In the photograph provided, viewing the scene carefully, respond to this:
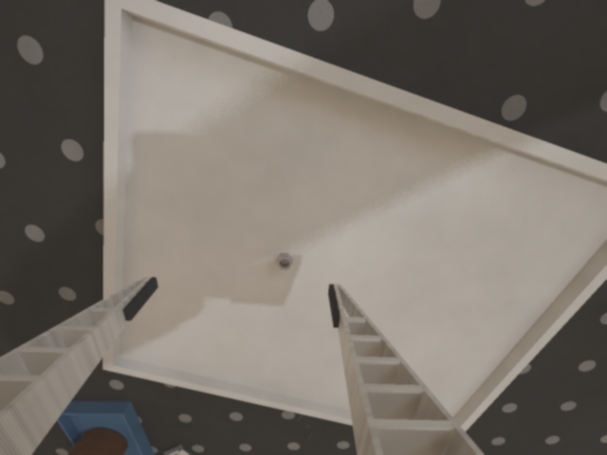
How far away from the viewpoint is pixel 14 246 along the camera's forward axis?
7.01 inches

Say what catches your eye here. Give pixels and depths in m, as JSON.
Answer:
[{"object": "tray", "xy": [344, 212], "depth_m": 0.159}, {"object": "nut", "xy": [281, 263], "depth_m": 0.172}]

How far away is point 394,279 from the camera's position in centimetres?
17.7

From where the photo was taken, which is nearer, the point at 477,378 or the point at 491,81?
the point at 491,81

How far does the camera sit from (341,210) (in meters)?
0.159

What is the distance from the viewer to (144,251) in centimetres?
17.3

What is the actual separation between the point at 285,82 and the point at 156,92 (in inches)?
2.68

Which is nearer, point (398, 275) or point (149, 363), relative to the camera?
point (398, 275)

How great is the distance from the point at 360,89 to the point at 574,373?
283 mm

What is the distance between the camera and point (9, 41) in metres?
0.131

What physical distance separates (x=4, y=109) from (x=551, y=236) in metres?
0.330

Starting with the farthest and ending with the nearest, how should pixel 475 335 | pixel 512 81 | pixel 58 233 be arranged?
pixel 475 335
pixel 58 233
pixel 512 81

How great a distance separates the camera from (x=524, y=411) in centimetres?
23.2

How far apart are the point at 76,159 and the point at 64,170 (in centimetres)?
1.1

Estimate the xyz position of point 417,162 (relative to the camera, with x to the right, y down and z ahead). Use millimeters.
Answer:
(65, -37, 146)

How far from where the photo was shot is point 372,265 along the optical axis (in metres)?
0.173

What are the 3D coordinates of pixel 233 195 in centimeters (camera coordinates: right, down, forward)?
(-4.2, -1.9, 15.7)

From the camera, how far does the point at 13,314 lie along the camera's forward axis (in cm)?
20.2
